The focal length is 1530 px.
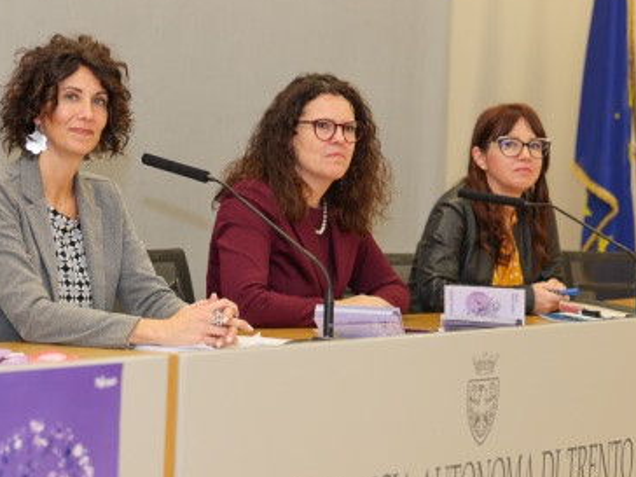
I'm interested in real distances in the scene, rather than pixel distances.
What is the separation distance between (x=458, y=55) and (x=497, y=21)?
0.83 ft

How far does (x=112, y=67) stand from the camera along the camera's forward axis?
3.52 m

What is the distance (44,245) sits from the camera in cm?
333

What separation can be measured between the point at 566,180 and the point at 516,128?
2.42 metres

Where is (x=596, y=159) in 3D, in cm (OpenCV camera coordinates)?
(113, -32, 628)

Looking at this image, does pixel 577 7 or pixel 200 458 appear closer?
pixel 200 458

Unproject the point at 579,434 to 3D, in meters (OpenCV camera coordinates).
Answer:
(0.53, 0.40, 3.14)

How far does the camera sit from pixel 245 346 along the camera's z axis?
2.68m

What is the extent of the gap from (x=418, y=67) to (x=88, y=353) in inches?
124

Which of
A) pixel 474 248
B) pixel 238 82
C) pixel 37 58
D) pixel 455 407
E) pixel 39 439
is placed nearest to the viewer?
pixel 39 439

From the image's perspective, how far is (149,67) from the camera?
4911 millimetres

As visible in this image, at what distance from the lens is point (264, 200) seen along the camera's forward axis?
387cm

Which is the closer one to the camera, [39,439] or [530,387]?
[39,439]

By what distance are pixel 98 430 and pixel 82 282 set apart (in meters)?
1.16

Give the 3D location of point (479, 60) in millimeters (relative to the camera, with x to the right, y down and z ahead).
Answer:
(665, -734, 6366)

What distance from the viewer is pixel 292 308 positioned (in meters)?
3.62

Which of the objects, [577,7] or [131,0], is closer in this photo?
[131,0]

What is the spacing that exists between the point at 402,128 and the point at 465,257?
1.43 meters

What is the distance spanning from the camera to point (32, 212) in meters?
3.33

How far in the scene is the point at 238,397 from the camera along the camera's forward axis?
8.20 ft

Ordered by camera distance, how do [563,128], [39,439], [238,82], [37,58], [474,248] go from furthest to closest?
[563,128] > [238,82] > [474,248] > [37,58] > [39,439]

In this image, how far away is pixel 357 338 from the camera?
9.44 feet

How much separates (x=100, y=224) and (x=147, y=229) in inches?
57.0
